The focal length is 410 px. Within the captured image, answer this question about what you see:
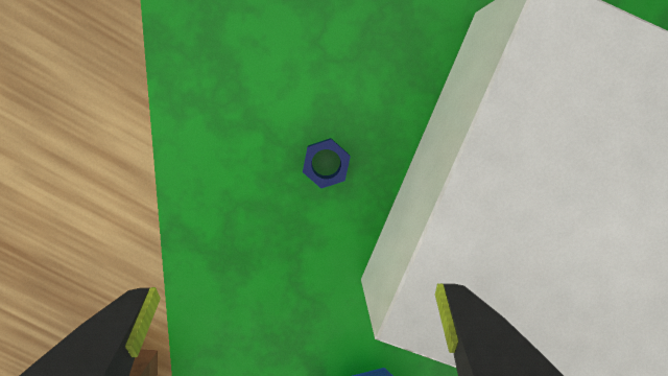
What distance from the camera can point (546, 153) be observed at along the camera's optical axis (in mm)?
114

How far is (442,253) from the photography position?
118mm

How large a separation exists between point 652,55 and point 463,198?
6.2 cm

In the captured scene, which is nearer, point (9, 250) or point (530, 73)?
point (530, 73)

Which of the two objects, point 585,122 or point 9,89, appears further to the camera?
point 9,89

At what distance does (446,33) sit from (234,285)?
0.417ft

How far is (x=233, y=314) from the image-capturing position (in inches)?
6.67

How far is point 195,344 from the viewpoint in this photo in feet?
0.562

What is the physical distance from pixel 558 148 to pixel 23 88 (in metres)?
0.183

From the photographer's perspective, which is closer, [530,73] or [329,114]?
[530,73]

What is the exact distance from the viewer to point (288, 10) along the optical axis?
149mm

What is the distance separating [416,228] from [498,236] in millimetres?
23

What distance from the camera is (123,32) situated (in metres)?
0.149

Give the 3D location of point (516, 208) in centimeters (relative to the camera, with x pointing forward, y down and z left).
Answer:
(11.7, 0.6, -5.2)

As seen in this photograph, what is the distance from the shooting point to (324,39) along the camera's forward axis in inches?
5.94

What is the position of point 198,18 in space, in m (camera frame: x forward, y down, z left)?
(0.148, -0.061, 0.049)

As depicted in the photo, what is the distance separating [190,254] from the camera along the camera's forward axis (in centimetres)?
16.4
